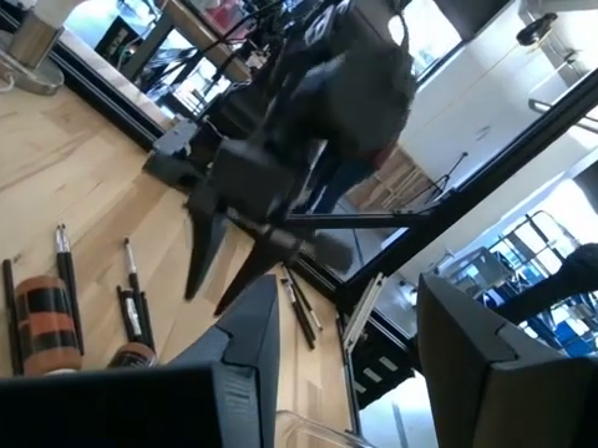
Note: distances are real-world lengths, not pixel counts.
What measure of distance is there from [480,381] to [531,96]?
4.868 meters

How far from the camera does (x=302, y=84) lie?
0.969 feet

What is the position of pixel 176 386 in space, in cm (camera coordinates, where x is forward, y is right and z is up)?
(4.3, -1.3, -1.7)

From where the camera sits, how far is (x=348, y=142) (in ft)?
0.873

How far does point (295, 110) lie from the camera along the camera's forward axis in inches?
11.76

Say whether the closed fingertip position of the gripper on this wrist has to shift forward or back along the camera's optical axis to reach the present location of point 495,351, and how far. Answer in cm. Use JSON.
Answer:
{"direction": "back", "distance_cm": 4.3}

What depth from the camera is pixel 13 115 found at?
0.459 m

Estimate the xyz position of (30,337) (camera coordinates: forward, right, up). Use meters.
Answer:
(0.278, -0.184, -0.078)

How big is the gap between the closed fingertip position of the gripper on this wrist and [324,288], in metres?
0.645

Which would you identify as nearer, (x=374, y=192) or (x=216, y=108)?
(x=216, y=108)

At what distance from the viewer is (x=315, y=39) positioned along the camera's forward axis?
31.1cm

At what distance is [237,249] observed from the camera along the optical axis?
2.069 ft

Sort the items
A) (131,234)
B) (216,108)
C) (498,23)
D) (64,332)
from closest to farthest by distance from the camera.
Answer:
(64,332) → (131,234) → (216,108) → (498,23)

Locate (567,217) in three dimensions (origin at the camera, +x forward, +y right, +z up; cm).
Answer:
(436.8, 297.5, 7.6)

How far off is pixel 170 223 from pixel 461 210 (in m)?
0.456

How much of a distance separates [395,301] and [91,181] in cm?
355.6

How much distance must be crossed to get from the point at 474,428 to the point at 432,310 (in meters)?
0.025

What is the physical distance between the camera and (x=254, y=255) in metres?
0.318

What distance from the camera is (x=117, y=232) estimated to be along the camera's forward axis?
1.493 ft

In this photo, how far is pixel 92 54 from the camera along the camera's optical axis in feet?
2.403

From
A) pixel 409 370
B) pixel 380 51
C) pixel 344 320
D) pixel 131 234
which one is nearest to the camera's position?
pixel 380 51

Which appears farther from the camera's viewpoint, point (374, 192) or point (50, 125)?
point (374, 192)

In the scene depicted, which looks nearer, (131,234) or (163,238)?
(131,234)

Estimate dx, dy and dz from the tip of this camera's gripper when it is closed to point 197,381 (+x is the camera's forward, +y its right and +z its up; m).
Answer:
(-0.065, -0.024, 0.003)

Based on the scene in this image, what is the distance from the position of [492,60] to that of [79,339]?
4.703 metres

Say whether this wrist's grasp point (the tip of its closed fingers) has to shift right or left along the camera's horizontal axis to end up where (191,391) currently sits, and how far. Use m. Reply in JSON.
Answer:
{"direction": "left", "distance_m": 0.024}

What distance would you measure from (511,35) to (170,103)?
3493mm
